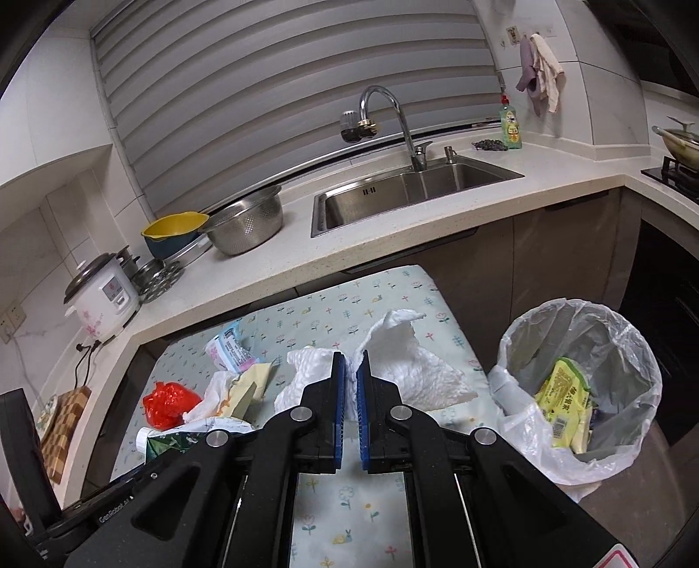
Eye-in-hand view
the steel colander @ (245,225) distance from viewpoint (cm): 65.1
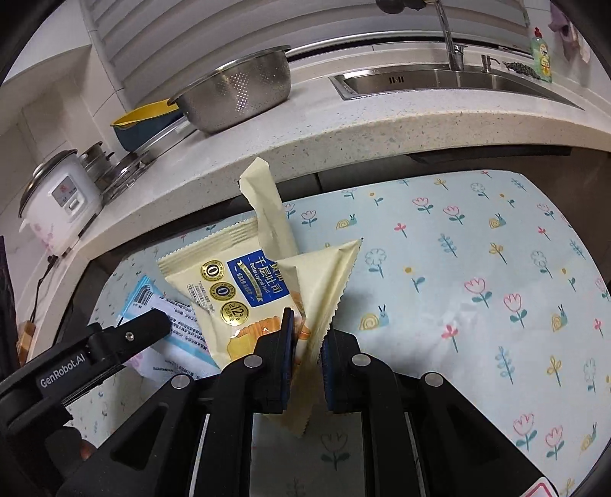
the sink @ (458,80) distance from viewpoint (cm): 43.4
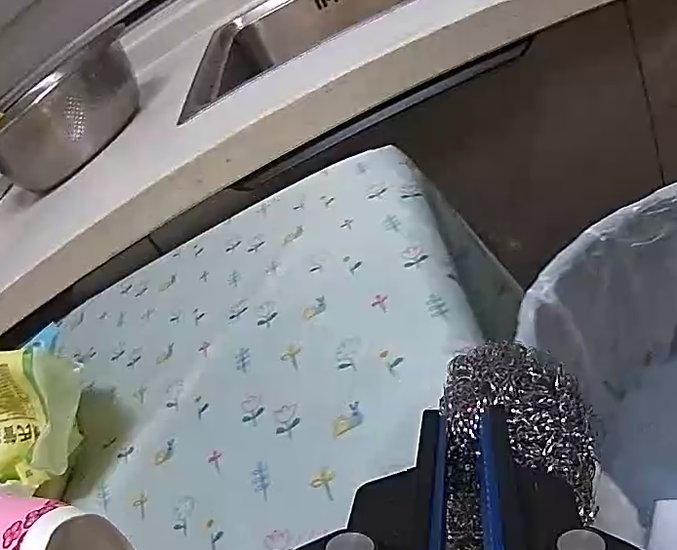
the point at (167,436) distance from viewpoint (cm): 38.0
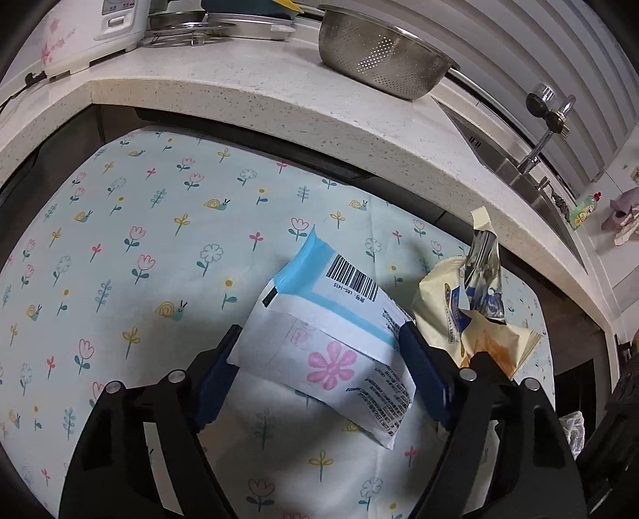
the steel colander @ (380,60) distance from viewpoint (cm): 27.1
